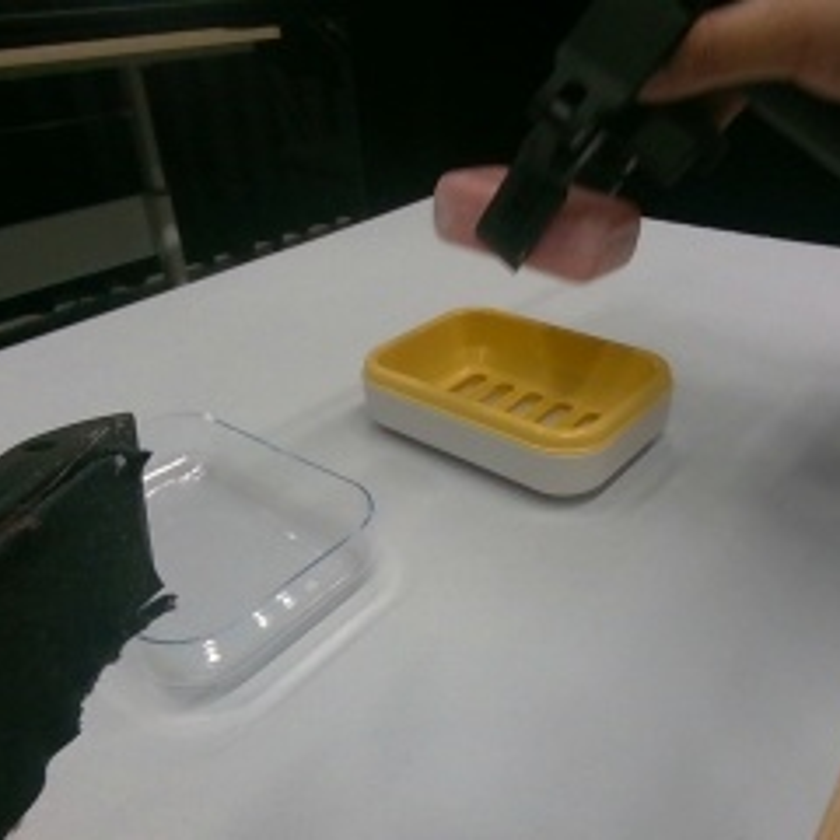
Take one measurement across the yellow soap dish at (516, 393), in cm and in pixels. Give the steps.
Actual span ≈ 13.7 cm
Opposite edges: (367, 358), (651, 436)
Span in pixels = √((651 − 367)² + (436 − 358)²) = 295 px
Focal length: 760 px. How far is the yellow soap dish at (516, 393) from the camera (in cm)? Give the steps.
Distance from the camera = focal length × actual span / span in pixels = 760 × 13.7 / 295 = 35.3 cm
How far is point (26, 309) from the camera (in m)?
2.09
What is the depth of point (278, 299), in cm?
53.9
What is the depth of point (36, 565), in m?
0.07
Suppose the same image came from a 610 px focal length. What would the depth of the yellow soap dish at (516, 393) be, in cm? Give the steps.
Distance from the camera = focal length × actual span / span in pixels = 610 × 13.7 / 295 = 28.3 cm
